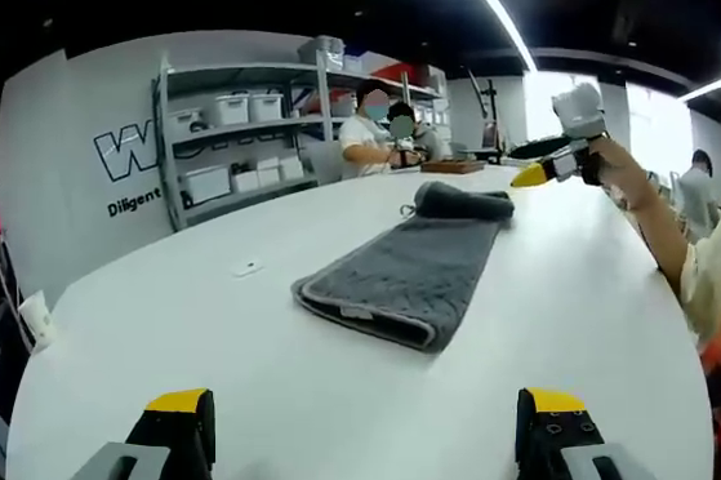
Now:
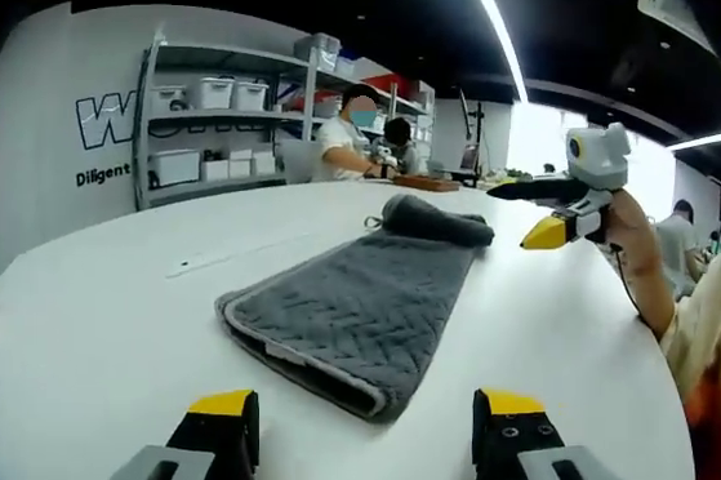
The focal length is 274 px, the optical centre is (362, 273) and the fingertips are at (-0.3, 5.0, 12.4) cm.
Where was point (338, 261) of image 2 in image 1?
[384, 245]
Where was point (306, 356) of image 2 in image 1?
[373, 309]
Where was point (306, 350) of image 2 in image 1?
[372, 306]
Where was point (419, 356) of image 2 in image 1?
[458, 304]
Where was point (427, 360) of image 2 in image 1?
[464, 307]
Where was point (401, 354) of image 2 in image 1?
[443, 304]
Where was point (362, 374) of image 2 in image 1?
[416, 315]
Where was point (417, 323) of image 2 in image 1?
[453, 282]
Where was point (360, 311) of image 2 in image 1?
[408, 279]
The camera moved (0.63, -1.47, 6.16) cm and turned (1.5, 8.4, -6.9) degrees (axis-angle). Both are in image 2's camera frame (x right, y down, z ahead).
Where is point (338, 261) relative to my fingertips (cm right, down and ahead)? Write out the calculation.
Same point in image 1: (384, 245)
Lens distortion: small
With the camera's turn undone = (384, 245) rotated by (-1.5, -8.4, 6.9) degrees = (347, 253)
Shift in x = 347 − 338 = 9 px, too small to triangulate
Depth by eye ≈ 31.1 cm
Right of the camera = (x − centre x) × depth ÷ focal length = (338 − 362) × 31.1 ÷ 274 = -2.7 cm
Down from the camera = (y − centre y) × depth ÷ focal length = (261 − 273) × 31.1 ÷ 274 = -1.4 cm
Offset = (right, down, depth) − fingertips = (-2.7, -1.4, 31.1) − (-0.3, 5.0, 12.4) = (-2.4, -6.4, 18.7) cm
Between the fingers? no
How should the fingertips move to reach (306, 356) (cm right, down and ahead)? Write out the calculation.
Same point in image 1: (373, 309)
Lens distortion: small
With the camera's turn undone = (373, 309) rotated by (-1.5, -8.4, 6.9) degrees = (328, 315)
Shift in y = 315 − 356 = -41 px
Pixels from centre = 315 − 273 = 42 px
Depth = (focal length × move down − pixels from centre × move ahead) ÷ shift = (274 × (-1.47) − 42 × 6.16) ÷ (-41) = (-402.78 − 258.72) ÷ (-41) = -661.5 ÷ (-41) = 16.1 cm
Right of the camera ≈ -3.5 cm
Down from the camera ≈ 5.1 cm
Offset = (right, down, depth) − fingertips = (-3.5, 5.1, 16.1) − (-0.3, 5.0, 12.4) = (-3.2, 0.1, 3.7) cm
Between the fingers? no
